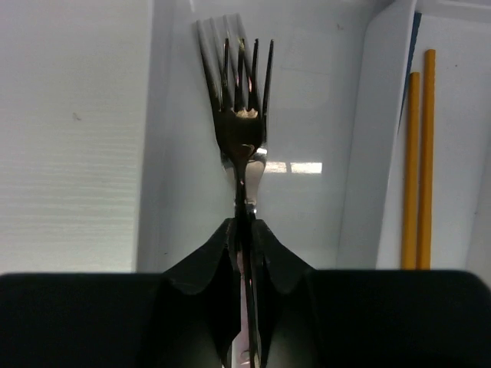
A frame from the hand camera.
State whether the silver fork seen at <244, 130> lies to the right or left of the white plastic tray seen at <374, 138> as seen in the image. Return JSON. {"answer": "left"}
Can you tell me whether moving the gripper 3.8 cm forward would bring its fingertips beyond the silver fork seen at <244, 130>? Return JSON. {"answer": true}
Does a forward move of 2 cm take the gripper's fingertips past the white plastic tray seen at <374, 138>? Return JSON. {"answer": false}
